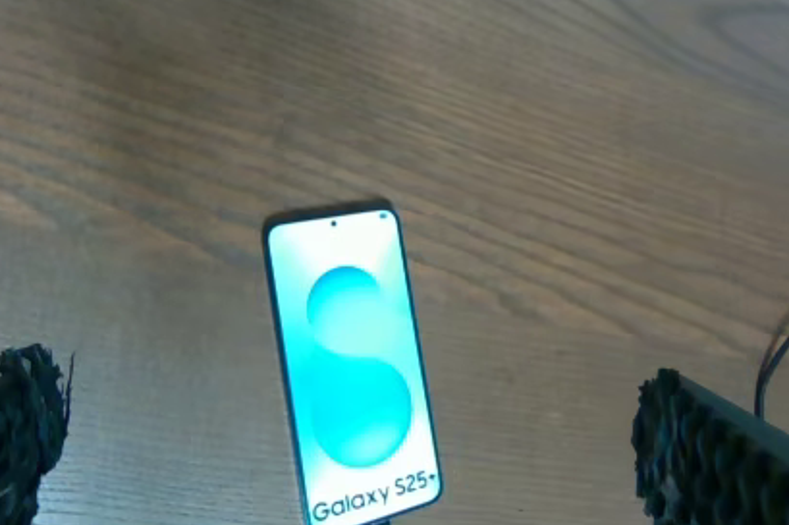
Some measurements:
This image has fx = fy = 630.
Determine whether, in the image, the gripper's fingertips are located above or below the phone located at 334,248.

below

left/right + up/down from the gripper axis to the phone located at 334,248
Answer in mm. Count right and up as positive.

(-8, -99)

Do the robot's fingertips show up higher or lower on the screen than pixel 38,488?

higher

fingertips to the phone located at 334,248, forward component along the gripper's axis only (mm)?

208

